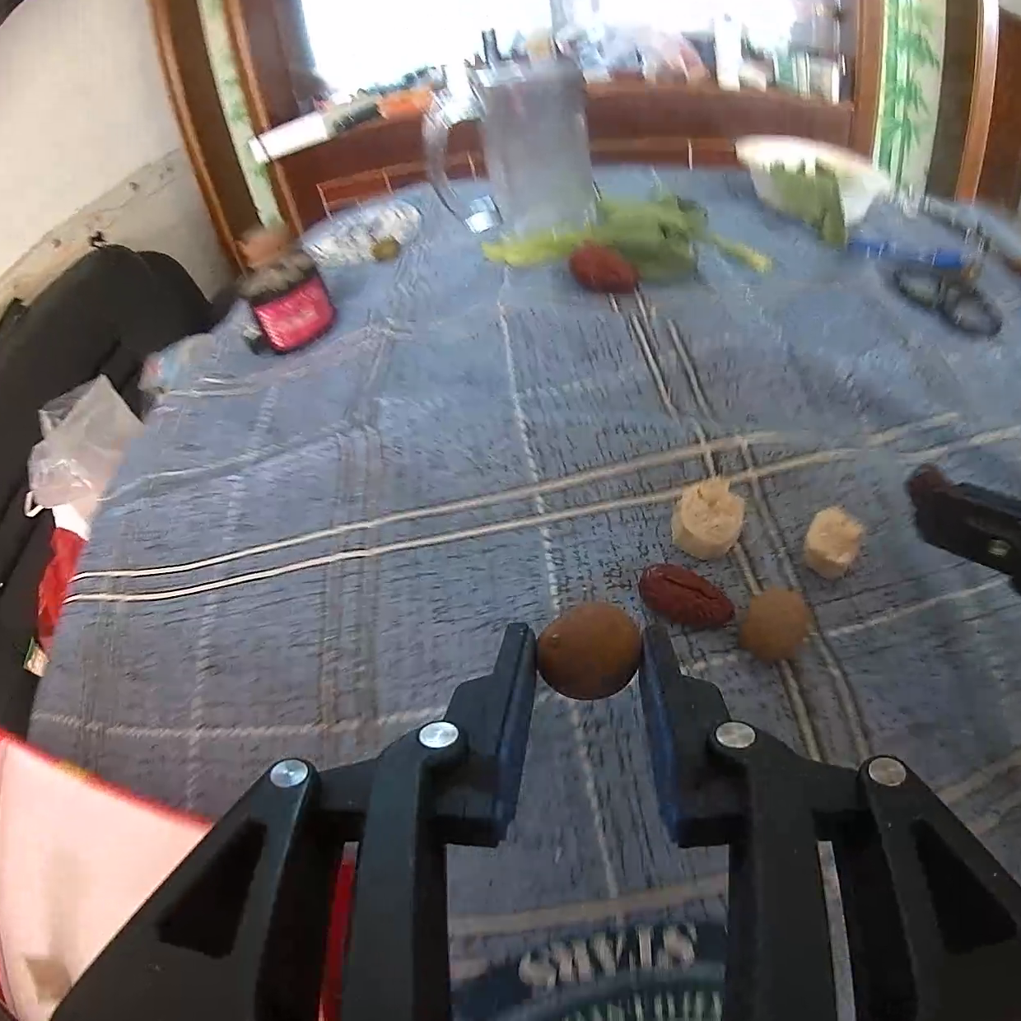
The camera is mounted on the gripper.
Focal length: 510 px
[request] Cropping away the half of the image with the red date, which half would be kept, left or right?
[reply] left
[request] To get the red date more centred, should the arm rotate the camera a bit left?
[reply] no
